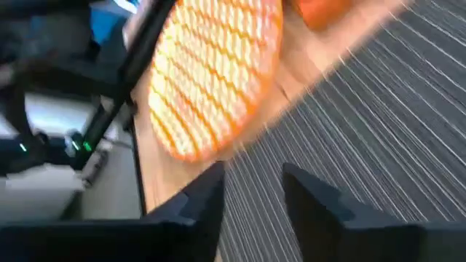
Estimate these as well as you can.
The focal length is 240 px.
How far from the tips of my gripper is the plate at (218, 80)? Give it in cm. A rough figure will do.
Distance is 15 cm.
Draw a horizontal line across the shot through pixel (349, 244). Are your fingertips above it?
Yes.
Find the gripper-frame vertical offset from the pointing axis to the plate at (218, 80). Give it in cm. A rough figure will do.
Move 2 cm up.
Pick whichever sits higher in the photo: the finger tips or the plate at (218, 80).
In the photo, the plate at (218, 80) appears higher than the finger tips.
